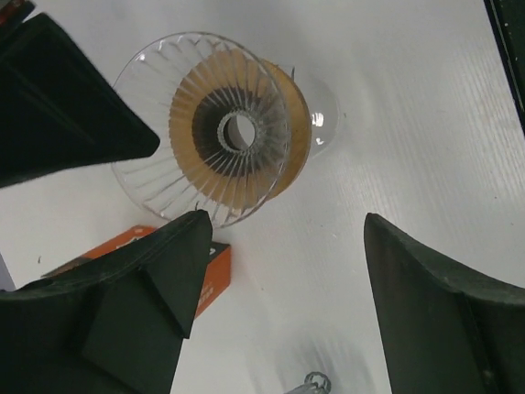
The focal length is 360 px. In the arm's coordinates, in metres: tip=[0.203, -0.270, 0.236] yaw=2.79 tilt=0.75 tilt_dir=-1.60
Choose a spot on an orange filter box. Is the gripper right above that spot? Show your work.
Orange filter box: at (217, 277)
Where the gripper would land: (357, 154)
Gap right in the image ≈ -0.140 m
Gap up in the image ≈ -0.133 m
Image right, in the arm's axes = (cos(yaw), sin(yaw)) = (cos(2.79), sin(2.79)) = (-0.939, 0.344)
Image up, in the arm's axes = (-sin(yaw), cos(yaw)) = (-0.344, -0.939)
Move = gap right × image right + gap up × image up = -0.140 × (-0.939, 0.344) + (-0.133) × (-0.344, -0.939) = (0.177, 0.077) m
Goal = tip + move = (0.203, -0.270) + (0.177, 0.077) = (0.380, -0.193) m
Length of the move = √(0.177² + 0.077²) = 0.193 m
Lined up (within 0.02 m)? 0.193 ≥ 0.02, so no
